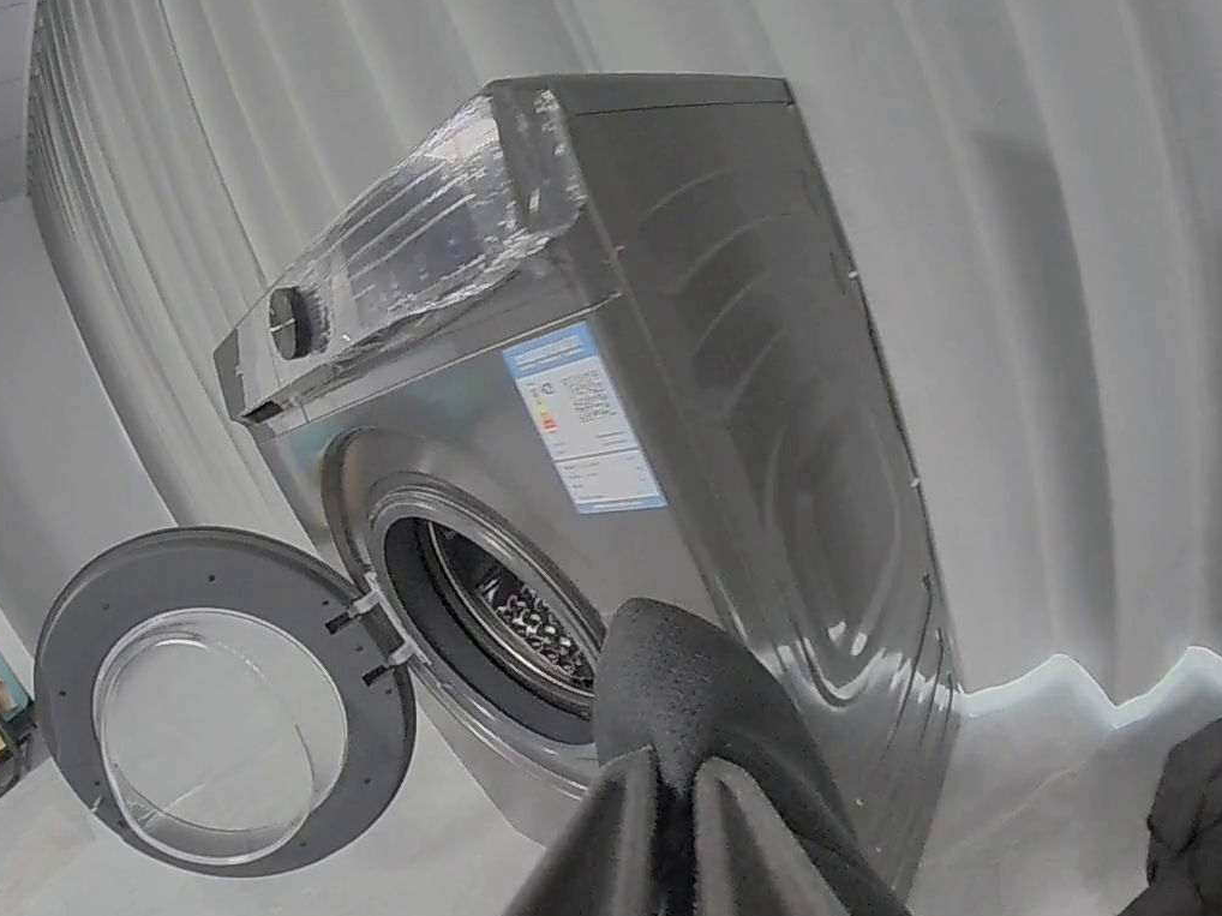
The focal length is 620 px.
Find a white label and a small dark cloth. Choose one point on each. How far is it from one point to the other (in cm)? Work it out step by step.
White label: at (564, 379), depth ~ 33.4 cm
Small dark cloth: at (684, 694), depth ~ 9.9 cm
Offset in the image plane ~ 9.1 cm
Depth offset = 33.4 - 9.9 = 23.5 cm
Straight-line distance = sqrt(offset in the image plane**2 + depth offset**2) = sqrt(9.1**2 + 23.5**2) = 25.2 cm
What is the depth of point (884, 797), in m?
0.52
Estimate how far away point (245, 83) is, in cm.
99.4
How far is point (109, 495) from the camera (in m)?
3.11
